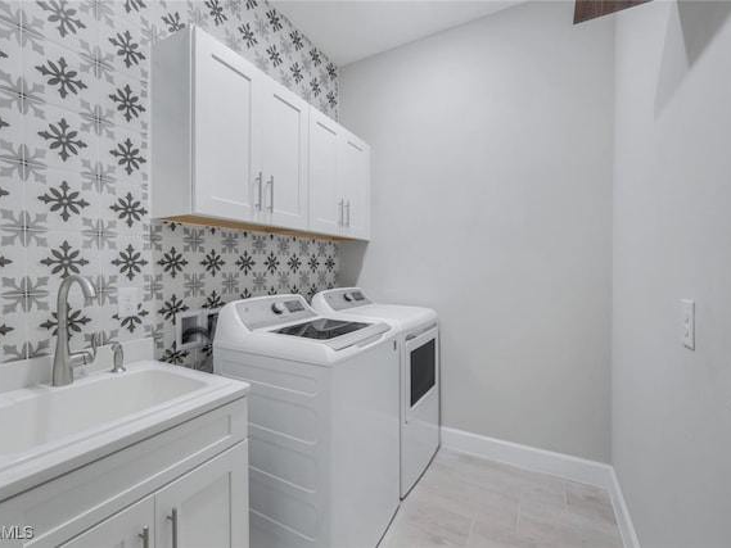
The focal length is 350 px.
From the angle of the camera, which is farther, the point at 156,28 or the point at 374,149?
the point at 374,149

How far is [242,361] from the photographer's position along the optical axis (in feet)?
4.83

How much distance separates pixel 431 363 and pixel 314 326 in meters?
0.91

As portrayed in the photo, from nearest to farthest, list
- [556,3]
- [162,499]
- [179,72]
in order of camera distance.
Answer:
[162,499] → [179,72] → [556,3]

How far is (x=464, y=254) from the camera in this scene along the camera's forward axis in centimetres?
234

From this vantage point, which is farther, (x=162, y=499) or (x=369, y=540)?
(x=369, y=540)

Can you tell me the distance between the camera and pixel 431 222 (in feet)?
8.03

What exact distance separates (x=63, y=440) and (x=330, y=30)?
262cm

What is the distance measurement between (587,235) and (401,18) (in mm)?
1772

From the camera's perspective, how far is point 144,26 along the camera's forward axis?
1.42 meters

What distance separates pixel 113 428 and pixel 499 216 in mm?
2154

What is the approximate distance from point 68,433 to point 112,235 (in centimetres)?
69

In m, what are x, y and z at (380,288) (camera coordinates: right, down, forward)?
(0.11, 0.11, 2.63)

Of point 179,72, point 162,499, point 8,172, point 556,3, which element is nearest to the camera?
point 162,499

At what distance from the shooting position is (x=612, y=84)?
1.95 meters

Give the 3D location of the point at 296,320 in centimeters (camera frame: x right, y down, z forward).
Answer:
(-37, 25, 186)

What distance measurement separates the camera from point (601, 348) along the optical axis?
6.57ft

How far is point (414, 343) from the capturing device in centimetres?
197

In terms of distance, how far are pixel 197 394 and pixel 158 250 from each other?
770 millimetres

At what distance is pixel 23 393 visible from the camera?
103cm

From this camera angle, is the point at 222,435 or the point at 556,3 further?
the point at 556,3

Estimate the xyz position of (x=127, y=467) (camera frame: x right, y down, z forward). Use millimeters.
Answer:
(-556, 453, 803)

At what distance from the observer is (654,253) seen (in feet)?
4.10
